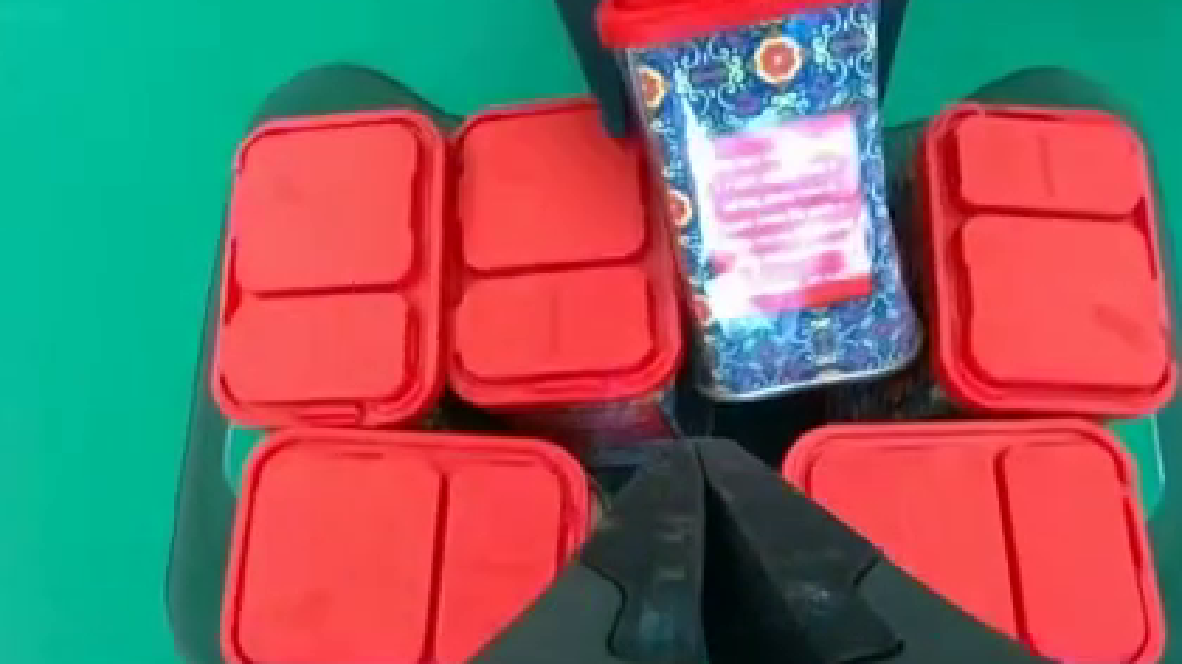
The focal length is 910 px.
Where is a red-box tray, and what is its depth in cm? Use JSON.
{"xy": [327, 358], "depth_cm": 17.9}
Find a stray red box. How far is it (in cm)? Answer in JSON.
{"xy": [992, 502], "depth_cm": 16.8}
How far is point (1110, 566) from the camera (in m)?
0.164
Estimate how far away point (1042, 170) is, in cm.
18.6
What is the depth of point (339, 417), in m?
0.178
